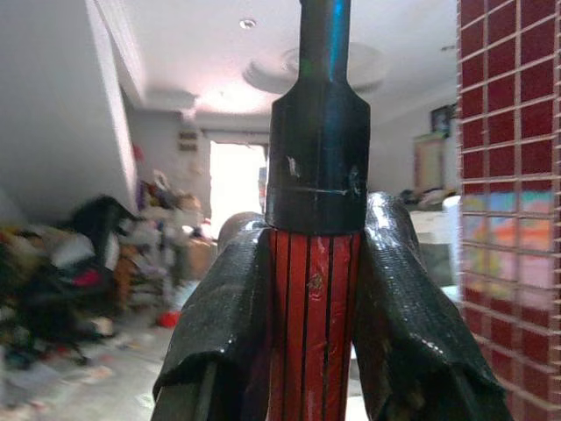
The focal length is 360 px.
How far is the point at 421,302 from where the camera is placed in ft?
0.196

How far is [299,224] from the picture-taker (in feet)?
0.243

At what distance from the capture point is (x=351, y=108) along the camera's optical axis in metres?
0.072

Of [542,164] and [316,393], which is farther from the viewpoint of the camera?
[542,164]

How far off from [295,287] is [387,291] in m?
0.021

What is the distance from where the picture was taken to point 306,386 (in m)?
0.079

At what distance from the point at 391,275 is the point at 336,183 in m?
0.021

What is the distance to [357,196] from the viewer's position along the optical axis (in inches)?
2.95

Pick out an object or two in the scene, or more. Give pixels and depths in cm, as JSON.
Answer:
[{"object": "red dustpan handle", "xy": [309, 325], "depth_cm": 7.7}]

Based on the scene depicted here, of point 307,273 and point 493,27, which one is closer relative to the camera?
point 307,273

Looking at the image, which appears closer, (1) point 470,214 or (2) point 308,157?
(2) point 308,157

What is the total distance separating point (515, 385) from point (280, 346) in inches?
22.47

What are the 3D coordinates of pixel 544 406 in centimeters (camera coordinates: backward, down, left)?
(-46.0, 25.2, -33.7)

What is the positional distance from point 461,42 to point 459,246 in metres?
0.340

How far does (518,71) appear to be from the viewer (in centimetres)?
48.9

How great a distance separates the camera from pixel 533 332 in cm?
47.1

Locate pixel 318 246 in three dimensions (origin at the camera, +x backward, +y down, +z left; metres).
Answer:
(-0.073, 0.007, -0.007)

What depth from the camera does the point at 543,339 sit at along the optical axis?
0.458 metres
